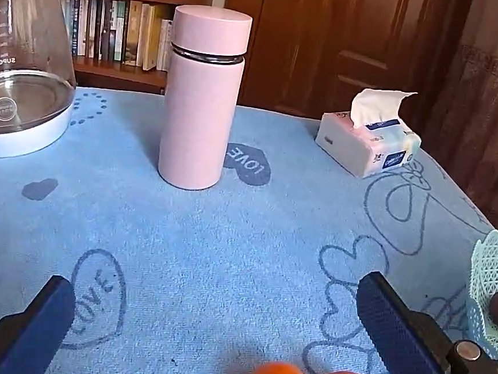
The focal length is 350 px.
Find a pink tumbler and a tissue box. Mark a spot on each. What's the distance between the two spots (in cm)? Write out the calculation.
Pink tumbler: pixel (207, 36), depth ≈ 25.7 cm
Tissue box: pixel (374, 148), depth ≈ 38.7 cm
Difference in the image plane ≈ 20.6 cm
Depth difference = 38.7 − 25.7 = 13.0 cm
Total distance = √(difference in the image plane² + depth difference²) = √(20.6² + 13.0²) = 24.4 cm
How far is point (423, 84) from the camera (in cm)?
108.7
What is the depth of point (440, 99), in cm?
94.6
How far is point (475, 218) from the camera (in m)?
0.378
